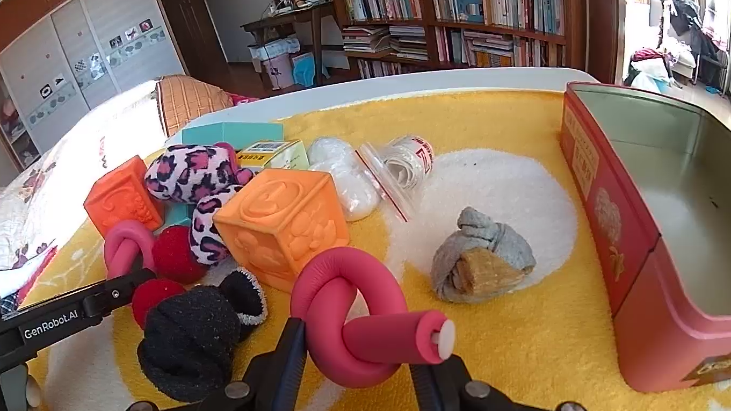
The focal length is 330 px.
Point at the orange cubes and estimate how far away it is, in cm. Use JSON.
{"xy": [281, 230], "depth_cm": 16.3}
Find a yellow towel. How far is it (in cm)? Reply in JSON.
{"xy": [559, 354], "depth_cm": 12.8}
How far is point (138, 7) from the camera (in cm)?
230.4
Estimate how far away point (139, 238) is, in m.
0.206
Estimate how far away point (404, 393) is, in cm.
13.7
